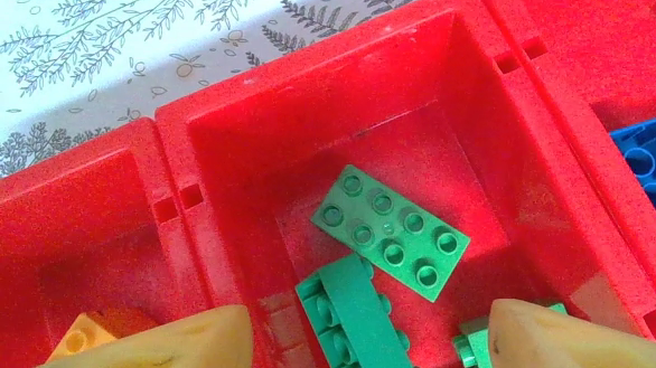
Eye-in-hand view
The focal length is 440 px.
1. Which side of the image is free of the red tray at (602, 12), left or right?
Left
2. For someone standing in front of the camera and facing it, is the red tray at (602, 12) to their right or left?
Left
